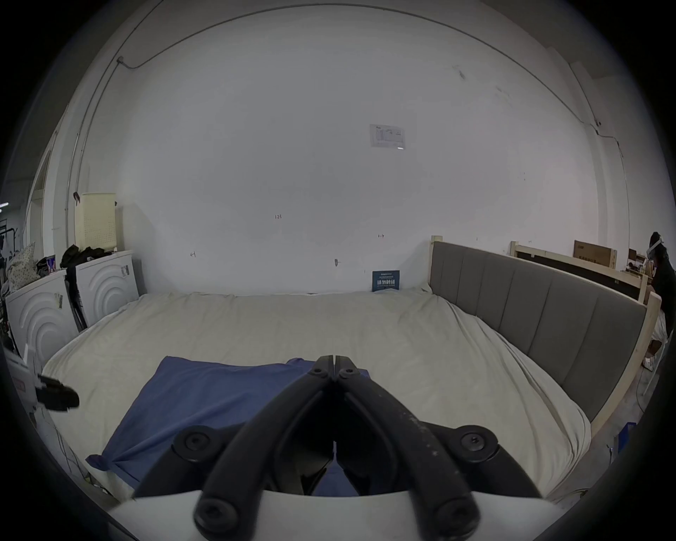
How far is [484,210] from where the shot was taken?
1.151 metres

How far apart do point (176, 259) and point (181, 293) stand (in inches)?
10.40

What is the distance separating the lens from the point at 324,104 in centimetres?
96.0

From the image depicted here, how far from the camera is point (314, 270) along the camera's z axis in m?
1.192

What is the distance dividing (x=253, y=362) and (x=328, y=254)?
77.3 centimetres

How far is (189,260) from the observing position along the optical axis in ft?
3.722

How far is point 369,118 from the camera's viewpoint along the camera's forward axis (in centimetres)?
99.5

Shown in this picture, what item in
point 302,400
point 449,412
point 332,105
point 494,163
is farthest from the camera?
point 494,163

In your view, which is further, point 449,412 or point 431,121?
point 431,121

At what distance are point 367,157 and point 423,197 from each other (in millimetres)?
423

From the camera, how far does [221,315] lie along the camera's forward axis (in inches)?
32.53

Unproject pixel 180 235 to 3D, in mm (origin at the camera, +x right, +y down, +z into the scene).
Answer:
(-1101, -246, 1093)

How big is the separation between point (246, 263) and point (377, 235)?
0.826m

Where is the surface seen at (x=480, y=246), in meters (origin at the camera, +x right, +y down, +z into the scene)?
(1.028, -0.182, 1.208)

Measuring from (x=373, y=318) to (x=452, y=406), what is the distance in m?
0.492

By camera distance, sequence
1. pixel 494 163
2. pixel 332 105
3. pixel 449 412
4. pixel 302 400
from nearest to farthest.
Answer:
1. pixel 302 400
2. pixel 449 412
3. pixel 332 105
4. pixel 494 163

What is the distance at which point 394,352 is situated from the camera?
1.885 feet

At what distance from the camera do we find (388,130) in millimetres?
1018

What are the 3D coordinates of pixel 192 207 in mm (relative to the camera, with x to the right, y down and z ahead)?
(-973, -423, 1059)

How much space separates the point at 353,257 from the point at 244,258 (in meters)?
0.673

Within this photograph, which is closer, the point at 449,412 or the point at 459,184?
the point at 449,412

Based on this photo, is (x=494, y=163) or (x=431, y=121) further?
(x=494, y=163)

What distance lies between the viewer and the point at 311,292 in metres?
1.223
